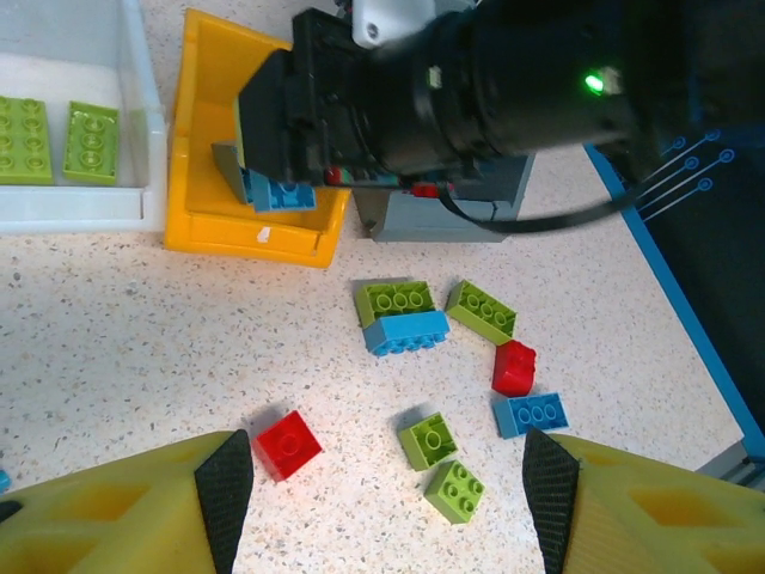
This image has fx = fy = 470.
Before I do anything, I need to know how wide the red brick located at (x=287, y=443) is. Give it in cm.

Maybe 3.5cm.

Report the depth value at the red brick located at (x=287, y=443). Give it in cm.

That's 29.4cm.

